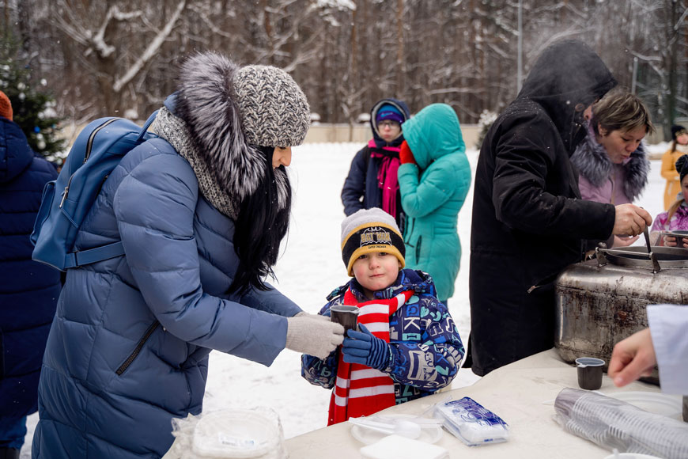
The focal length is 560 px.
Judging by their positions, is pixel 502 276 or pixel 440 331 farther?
pixel 502 276

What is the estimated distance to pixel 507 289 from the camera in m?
2.32

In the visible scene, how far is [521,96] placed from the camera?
7.78 ft

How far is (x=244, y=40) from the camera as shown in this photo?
1149 inches

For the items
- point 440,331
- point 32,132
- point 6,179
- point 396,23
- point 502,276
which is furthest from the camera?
point 396,23

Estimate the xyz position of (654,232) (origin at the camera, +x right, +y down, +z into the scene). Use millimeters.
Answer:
(1487, 13, 2676)

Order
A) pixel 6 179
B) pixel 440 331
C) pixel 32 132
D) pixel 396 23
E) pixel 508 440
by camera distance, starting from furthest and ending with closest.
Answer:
1. pixel 396 23
2. pixel 32 132
3. pixel 6 179
4. pixel 440 331
5. pixel 508 440

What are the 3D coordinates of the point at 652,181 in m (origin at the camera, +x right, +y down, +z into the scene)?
(3.80, -0.59, 6.88)

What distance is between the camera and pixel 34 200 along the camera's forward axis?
3.15 meters

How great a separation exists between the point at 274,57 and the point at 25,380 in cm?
2889

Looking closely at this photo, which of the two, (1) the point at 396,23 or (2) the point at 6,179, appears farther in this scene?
(1) the point at 396,23

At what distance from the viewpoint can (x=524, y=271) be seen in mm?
2281

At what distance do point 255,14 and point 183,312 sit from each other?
31549mm

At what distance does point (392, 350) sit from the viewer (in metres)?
1.84

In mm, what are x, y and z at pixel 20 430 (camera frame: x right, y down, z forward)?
(-1780, 1107, 3070)

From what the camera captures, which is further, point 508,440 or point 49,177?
point 49,177

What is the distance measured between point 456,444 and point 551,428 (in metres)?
0.29

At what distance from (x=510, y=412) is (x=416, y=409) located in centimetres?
27

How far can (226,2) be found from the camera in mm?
27453

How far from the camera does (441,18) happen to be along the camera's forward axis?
36.9 m

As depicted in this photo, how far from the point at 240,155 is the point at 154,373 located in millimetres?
690

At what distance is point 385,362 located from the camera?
1773 millimetres

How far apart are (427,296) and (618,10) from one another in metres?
5.57
